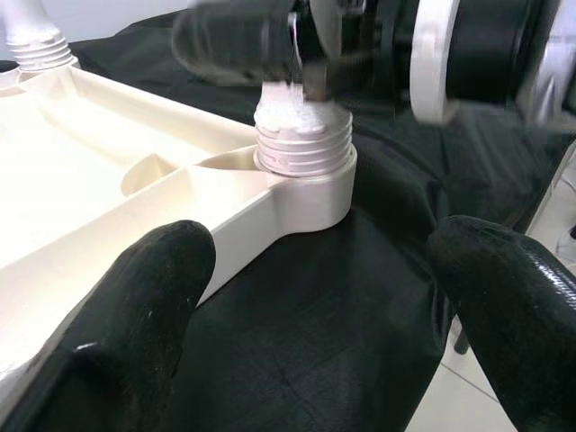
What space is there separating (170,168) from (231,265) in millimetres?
68

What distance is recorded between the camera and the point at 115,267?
71 millimetres

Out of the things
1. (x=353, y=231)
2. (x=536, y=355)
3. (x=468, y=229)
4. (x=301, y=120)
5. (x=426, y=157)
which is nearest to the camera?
(x=536, y=355)

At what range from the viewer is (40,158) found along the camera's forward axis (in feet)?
0.815

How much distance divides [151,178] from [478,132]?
8.56 inches

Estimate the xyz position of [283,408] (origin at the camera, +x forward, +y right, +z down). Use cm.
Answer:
(12.0, -0.3, 6.3)

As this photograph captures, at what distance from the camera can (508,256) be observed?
7.1 centimetres

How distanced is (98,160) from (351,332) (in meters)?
0.201

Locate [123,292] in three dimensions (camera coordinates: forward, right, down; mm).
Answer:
(63, -29, 13)

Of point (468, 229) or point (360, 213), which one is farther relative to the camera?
point (360, 213)

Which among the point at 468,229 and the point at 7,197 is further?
the point at 7,197

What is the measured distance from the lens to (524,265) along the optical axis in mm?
68

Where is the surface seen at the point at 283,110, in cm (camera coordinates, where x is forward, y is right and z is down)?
(16.2, -0.4, -4.8)

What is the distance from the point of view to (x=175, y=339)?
0.074m

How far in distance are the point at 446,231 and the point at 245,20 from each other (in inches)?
3.76

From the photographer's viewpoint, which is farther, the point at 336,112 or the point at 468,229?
the point at 336,112

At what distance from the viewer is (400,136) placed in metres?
0.251

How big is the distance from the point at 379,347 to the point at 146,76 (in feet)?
1.121

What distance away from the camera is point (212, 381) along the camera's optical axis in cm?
13.3

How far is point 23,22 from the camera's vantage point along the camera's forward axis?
0.301 meters

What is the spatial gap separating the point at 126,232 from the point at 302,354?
9.3cm

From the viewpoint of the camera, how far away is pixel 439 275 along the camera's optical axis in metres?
0.096

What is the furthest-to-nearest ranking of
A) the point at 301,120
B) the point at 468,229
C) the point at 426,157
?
the point at 426,157 > the point at 301,120 > the point at 468,229
